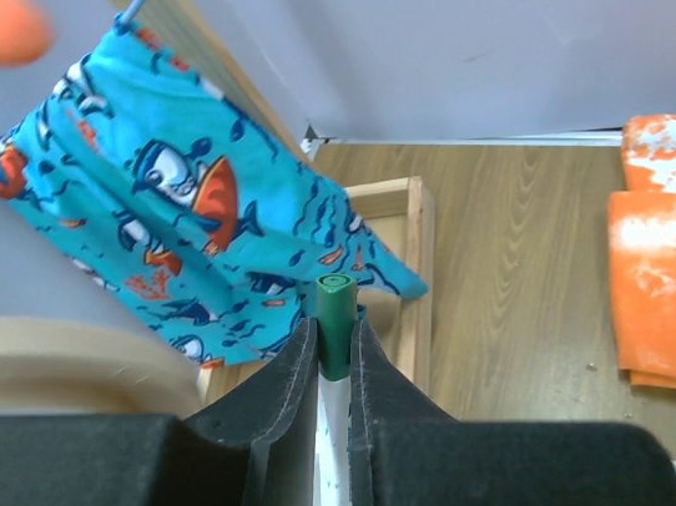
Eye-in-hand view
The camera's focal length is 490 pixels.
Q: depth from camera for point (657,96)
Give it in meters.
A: 0.521
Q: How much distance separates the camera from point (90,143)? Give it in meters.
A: 0.292
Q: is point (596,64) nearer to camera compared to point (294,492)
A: no
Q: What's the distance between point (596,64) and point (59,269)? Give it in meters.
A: 0.572
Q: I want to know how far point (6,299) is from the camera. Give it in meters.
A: 0.410
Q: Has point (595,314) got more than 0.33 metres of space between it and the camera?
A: yes
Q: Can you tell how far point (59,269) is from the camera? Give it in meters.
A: 0.444
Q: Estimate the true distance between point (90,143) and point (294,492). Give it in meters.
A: 0.271
